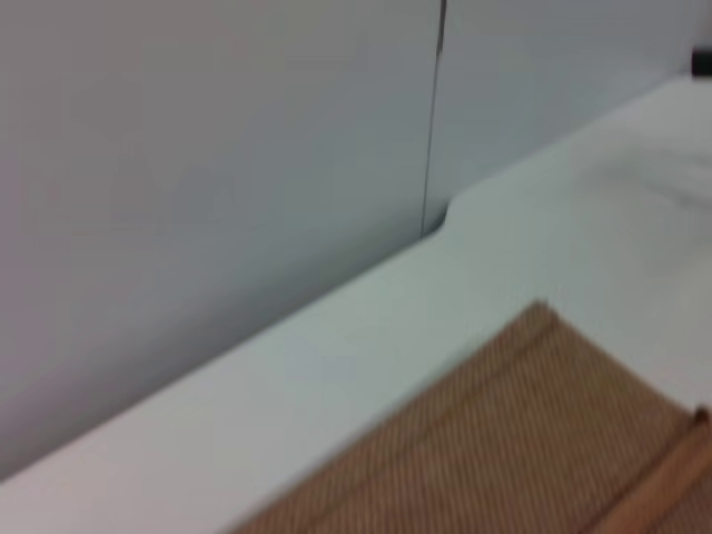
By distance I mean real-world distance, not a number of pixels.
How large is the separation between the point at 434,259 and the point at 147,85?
21.5cm

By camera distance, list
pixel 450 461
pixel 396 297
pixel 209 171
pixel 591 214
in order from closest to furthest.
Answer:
pixel 450 461 < pixel 209 171 < pixel 396 297 < pixel 591 214

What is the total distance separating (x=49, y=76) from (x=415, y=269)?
240 mm

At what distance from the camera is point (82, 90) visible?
273 mm

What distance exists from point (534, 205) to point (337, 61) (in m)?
0.203

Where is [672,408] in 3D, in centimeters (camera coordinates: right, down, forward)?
(14.2, 6.1, 30.1)

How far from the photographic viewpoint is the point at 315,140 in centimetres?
37.5

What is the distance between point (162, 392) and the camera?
34.1 centimetres

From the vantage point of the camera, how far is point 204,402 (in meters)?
0.336

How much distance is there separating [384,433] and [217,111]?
0.166 meters

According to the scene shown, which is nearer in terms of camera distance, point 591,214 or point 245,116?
point 245,116

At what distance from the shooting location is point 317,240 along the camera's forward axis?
1.354 feet

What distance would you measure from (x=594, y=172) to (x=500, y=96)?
0.107 meters

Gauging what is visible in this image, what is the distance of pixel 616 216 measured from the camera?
0.480 metres

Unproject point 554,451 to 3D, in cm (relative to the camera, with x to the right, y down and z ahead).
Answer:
(8.5, 7.5, 28.2)

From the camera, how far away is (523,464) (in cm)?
27.7

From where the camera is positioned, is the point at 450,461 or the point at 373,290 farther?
the point at 373,290

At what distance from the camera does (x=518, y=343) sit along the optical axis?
12.67 inches

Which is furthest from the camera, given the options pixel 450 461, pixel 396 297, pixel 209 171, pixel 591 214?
pixel 591 214

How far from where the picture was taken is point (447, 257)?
43.8 centimetres

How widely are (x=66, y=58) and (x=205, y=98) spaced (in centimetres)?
6.5

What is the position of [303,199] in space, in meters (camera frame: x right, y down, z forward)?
(-0.026, -0.040, 0.387)
